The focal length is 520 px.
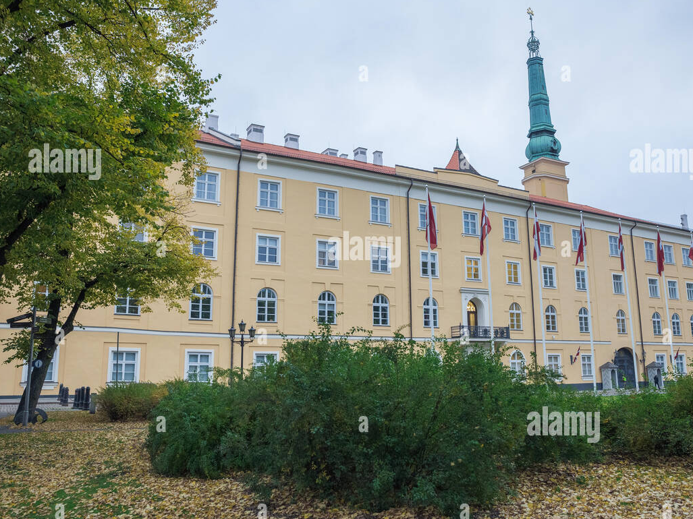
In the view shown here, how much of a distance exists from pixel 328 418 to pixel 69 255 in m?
12.6

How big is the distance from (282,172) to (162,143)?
18.9 m

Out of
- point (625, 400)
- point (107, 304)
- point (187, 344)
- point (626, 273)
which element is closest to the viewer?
point (625, 400)

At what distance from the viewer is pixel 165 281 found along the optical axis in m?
17.3

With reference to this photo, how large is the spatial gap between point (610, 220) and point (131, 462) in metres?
43.5

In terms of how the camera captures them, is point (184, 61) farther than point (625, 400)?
Yes

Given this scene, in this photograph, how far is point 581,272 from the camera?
135 feet

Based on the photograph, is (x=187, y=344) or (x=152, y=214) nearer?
(x=152, y=214)

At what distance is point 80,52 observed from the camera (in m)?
12.8

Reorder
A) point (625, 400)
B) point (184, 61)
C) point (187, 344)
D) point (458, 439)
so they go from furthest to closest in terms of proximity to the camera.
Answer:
point (187, 344) > point (184, 61) > point (625, 400) > point (458, 439)

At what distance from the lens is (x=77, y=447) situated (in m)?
11.5

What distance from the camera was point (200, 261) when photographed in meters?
18.1

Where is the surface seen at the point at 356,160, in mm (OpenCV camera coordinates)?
(765, -7201, 38427)

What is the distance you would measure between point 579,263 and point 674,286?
12318 mm

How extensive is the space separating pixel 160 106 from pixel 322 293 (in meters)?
20.0

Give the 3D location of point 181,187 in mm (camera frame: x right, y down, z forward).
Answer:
(-9121, -3962, 29450)

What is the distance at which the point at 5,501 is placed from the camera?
24.3ft

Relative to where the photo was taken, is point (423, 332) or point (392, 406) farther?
point (423, 332)

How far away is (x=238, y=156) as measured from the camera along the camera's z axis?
1195 inches

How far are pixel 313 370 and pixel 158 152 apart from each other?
27.4ft

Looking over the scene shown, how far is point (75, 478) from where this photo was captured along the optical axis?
8.74 m

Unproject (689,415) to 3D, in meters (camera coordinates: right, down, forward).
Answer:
(5.67, 2.58, 8.30)

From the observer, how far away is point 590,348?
40065 mm
